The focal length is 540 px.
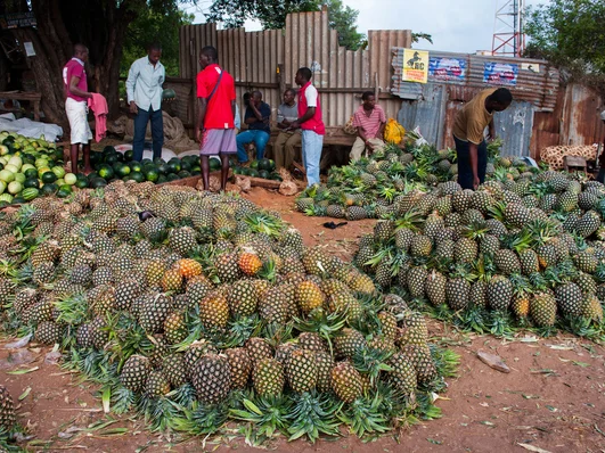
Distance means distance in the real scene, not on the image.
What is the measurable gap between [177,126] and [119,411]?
11.9 meters

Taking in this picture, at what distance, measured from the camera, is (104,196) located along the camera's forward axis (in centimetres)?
609

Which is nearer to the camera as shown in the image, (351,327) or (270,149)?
(351,327)

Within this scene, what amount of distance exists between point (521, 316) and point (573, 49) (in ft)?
66.0

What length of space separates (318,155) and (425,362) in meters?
7.24

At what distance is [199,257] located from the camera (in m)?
4.38

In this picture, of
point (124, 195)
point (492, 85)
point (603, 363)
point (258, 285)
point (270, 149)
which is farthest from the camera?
point (270, 149)

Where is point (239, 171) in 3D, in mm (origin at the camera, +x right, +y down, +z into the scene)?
(-1253, -1105, 10804)

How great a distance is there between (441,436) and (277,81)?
1124 centimetres

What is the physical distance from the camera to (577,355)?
4.69 meters

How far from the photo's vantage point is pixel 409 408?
3.60 m

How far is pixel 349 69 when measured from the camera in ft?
40.7

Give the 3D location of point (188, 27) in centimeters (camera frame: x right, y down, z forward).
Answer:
(-330, -576, 1565)

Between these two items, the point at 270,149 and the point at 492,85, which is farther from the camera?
the point at 270,149

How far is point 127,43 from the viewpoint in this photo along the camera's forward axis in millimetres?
24330

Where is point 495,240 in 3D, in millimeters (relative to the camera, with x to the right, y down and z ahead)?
(1845, 136, 5217)

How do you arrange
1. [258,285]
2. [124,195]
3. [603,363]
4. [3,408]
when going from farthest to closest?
[124,195] > [603,363] > [258,285] > [3,408]

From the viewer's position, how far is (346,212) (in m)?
8.95

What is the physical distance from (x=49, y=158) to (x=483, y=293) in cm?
778

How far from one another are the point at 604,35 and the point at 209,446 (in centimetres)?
2208

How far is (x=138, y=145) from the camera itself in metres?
10.2

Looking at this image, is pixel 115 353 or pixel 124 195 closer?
pixel 115 353

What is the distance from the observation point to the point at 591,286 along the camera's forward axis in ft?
17.1
